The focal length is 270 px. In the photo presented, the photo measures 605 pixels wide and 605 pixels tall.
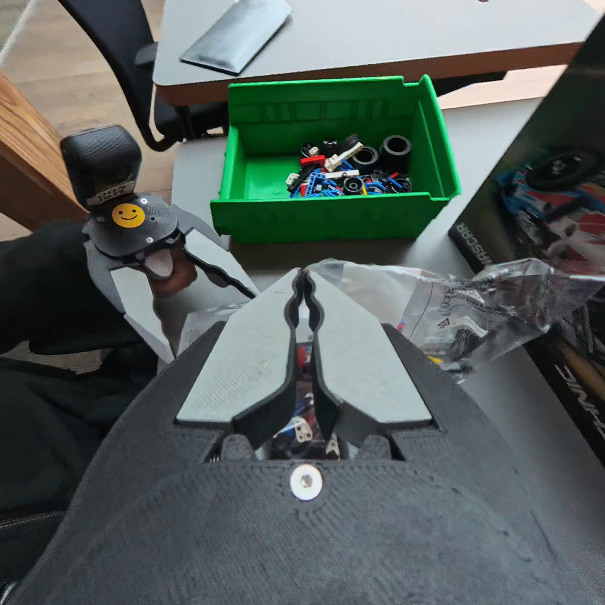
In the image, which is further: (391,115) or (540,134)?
(391,115)

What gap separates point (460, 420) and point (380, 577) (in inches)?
1.51

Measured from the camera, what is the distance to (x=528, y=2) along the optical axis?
1.535 feet

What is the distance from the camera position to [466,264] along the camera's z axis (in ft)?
1.21

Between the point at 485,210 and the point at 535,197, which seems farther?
the point at 485,210

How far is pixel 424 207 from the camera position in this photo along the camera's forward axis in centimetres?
31.2

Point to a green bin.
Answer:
(331,216)

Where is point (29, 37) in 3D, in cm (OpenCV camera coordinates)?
(-207.8, -202.1, 202.9)

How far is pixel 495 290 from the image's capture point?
17.1 centimetres

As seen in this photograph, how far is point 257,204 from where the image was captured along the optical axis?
0.993 ft

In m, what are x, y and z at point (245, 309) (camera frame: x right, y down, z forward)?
(-0.022, 0.003, 0.103)

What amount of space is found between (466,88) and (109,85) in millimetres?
2264

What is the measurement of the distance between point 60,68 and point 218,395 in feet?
9.63

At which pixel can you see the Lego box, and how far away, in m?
(556, 219), 0.242 m

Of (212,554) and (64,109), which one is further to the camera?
(64,109)

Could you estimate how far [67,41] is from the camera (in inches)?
78.19

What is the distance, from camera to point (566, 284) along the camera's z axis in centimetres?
16.4

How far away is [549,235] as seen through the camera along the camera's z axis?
9.94 inches

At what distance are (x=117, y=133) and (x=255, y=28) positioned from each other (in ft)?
1.44
